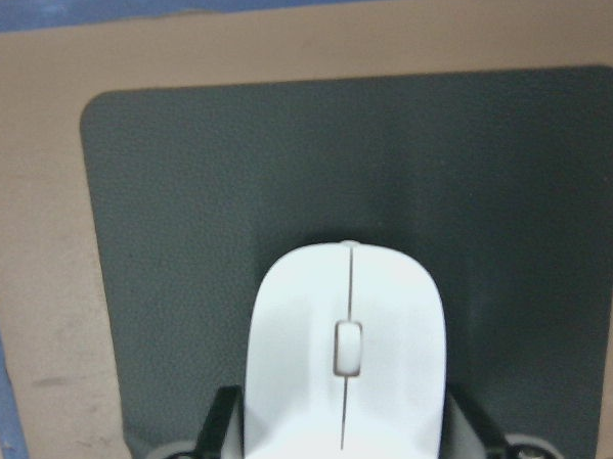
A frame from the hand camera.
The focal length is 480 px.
distance from camera to point (266, 356) in cm? Digits only.
Answer: 13.4
Depth of the mouse near (345, 348) from the viewer in cm? Digits only.
Answer: 13.4
Point (151, 151) is how far from the camera in cm? Digits only.
Answer: 14.8
